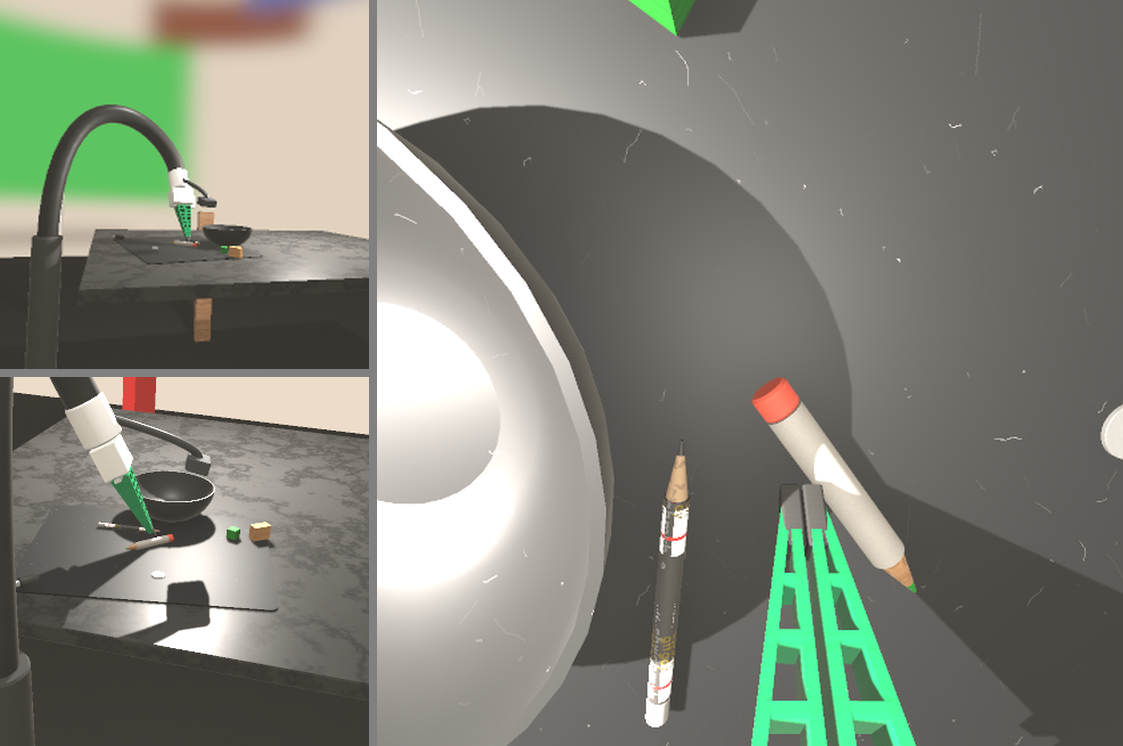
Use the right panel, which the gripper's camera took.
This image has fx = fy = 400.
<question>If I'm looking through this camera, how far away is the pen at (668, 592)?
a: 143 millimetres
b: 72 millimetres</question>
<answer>a</answer>
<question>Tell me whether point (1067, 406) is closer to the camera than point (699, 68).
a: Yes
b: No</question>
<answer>b</answer>
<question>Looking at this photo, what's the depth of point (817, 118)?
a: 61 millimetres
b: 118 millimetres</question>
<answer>b</answer>
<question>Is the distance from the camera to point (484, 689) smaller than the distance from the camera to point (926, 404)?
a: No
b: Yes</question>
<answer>b</answer>
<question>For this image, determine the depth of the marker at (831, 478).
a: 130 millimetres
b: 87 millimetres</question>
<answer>a</answer>
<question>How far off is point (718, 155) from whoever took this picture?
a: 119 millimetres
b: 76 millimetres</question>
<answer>a</answer>
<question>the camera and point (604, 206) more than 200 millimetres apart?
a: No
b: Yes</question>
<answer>a</answer>
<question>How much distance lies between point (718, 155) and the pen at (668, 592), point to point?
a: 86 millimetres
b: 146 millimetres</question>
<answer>b</answer>
